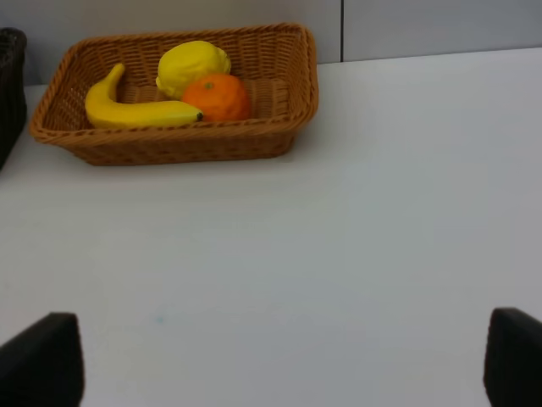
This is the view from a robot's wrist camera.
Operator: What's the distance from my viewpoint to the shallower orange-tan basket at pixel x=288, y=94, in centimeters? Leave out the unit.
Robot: 61.2
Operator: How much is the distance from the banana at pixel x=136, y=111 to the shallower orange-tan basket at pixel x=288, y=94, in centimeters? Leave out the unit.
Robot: 18.1
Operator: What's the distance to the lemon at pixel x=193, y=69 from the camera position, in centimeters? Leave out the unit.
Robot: 56.5
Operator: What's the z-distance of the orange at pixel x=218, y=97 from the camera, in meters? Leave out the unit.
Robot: 0.530
